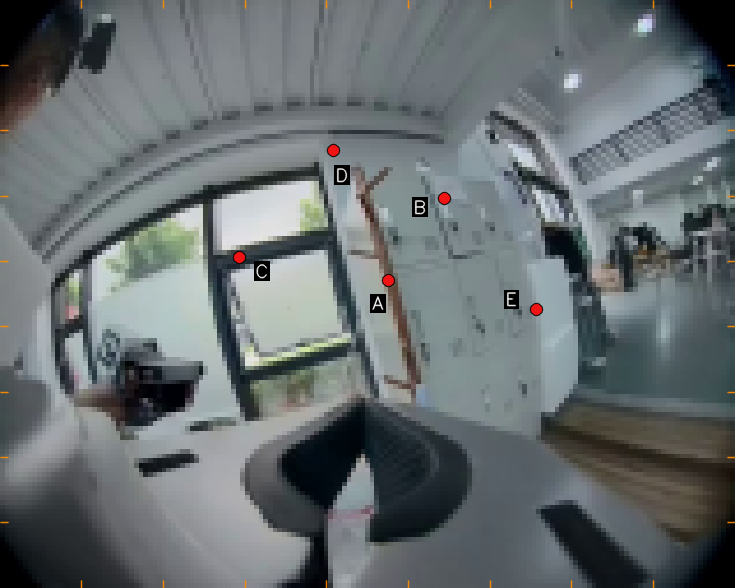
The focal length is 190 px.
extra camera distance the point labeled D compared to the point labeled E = 12 in.
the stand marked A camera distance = 21 in.
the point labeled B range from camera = 33 in.
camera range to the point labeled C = 47 in.
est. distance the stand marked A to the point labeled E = 43 in.
